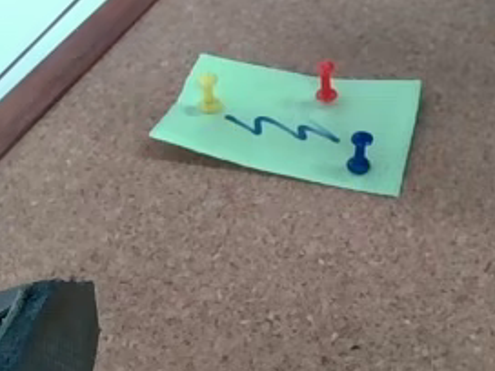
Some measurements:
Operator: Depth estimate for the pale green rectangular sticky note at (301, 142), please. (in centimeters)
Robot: 23.5 cm
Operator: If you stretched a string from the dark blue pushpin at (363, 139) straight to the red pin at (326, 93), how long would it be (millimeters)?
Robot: 32 mm
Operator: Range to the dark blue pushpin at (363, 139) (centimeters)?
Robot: 22.0 cm
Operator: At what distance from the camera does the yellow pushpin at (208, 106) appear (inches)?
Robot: 9.7 in
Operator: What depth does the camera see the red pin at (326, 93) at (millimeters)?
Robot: 244 mm
